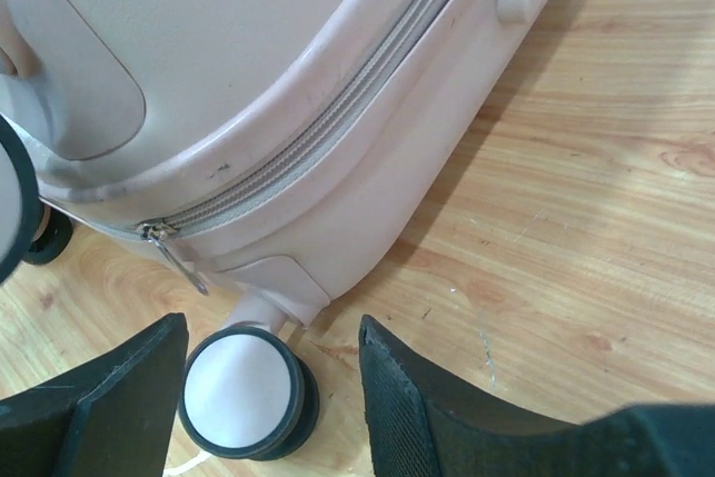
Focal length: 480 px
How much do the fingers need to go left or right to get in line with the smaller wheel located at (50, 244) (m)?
Looks like 0.193 m to the left.

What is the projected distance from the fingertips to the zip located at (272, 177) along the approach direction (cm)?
4.9 cm along the approach axis.

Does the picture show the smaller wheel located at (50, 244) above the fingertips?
Yes.

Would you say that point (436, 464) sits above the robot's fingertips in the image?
No.

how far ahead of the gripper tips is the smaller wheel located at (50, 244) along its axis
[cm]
Around 19.0 cm forward.

